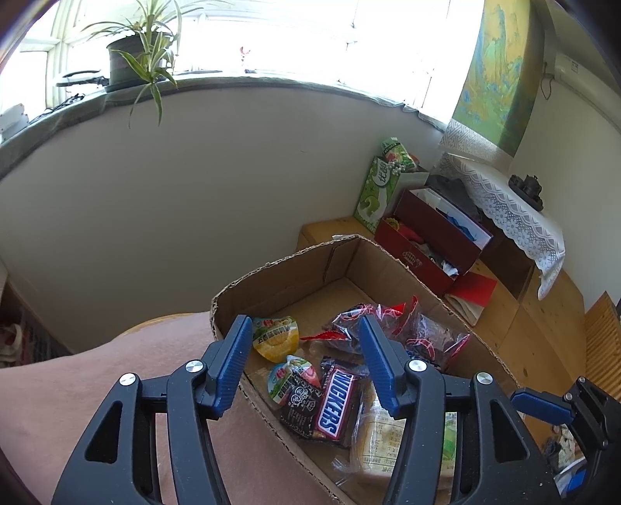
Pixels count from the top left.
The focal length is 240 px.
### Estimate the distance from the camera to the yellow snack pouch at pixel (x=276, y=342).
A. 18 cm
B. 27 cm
A

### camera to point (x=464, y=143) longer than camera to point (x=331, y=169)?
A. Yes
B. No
A

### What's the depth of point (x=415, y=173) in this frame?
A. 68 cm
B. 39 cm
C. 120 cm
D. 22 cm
A

